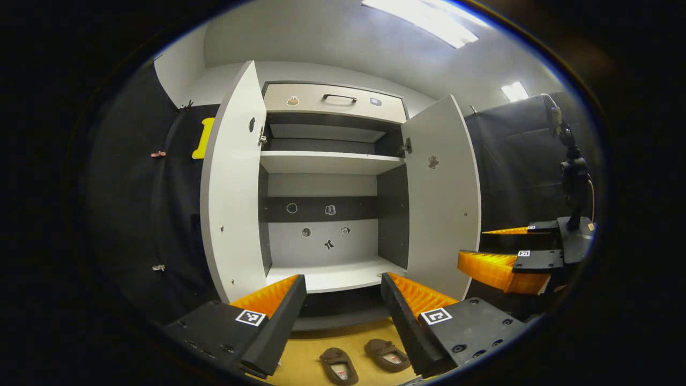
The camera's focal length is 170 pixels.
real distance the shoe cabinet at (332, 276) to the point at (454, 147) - 0.593 meters.
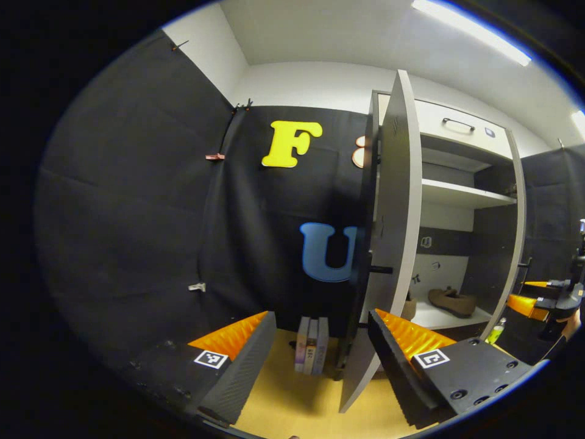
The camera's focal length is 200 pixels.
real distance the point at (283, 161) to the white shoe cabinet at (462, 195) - 0.883 meters.
